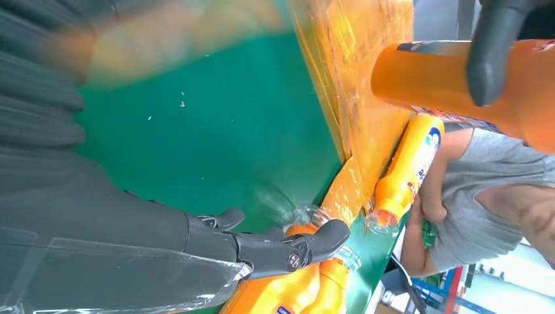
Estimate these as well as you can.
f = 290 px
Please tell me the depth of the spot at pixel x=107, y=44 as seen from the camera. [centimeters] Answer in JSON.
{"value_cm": 19.6}
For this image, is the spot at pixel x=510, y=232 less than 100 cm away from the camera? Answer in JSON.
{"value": true}
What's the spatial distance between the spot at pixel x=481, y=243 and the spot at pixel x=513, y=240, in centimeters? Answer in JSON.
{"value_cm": 7.0}
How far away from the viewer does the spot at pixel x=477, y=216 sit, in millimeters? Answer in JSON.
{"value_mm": 773}
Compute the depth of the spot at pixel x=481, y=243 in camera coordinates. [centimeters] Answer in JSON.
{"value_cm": 77.0}
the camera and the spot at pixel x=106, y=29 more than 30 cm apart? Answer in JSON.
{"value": false}
